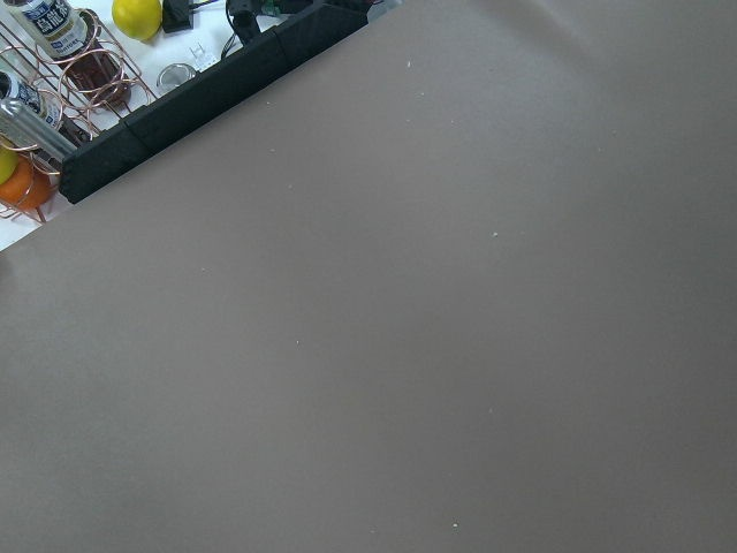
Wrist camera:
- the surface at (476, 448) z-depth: 45.1 cm
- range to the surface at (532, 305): 48.3 cm
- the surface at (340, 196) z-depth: 54.6 cm
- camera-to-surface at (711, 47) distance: 53.8 cm
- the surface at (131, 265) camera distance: 55.5 cm
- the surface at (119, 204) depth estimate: 58.2 cm
